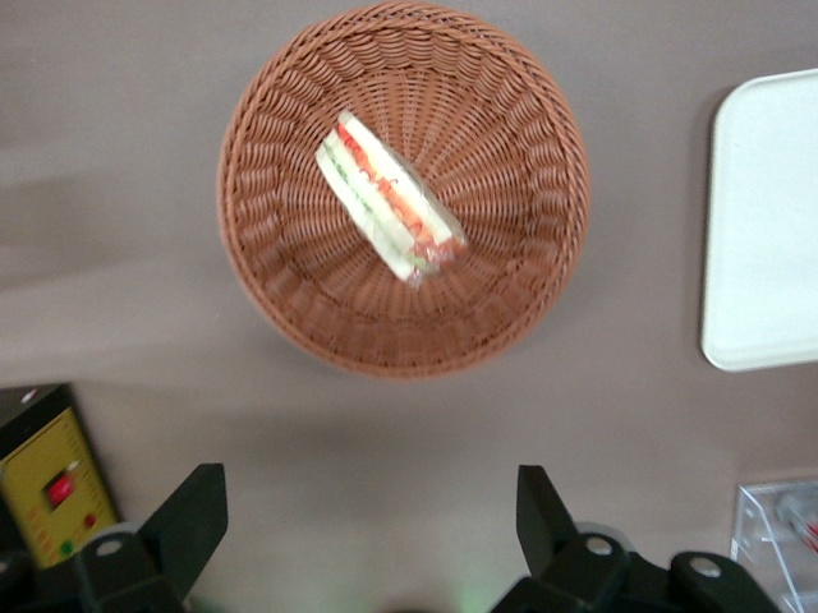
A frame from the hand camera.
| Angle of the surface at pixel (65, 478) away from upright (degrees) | 4 |
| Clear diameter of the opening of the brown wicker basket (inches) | 11 |
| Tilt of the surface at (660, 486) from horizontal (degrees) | 0 |
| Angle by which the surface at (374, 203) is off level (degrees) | 44 |
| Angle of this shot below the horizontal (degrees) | 71 |
